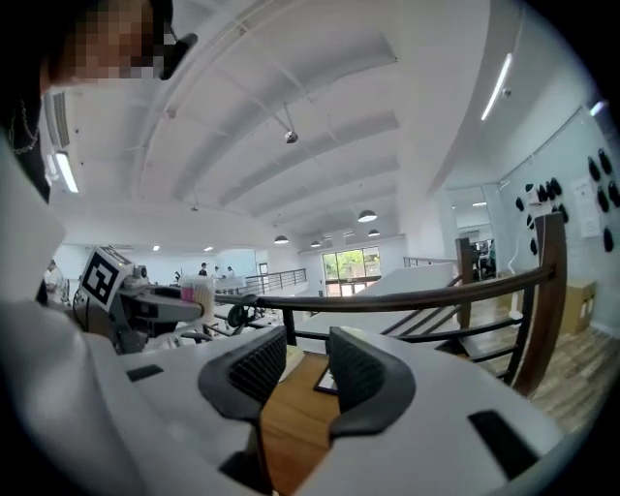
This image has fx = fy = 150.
In camera coordinates, pixel column 348, row 128 has a depth of 236 cm.
In camera coordinates, pixel column 357, row 176 has a depth of 389 cm.
The camera is separated from pixel column 328, row 185 by 432 cm.
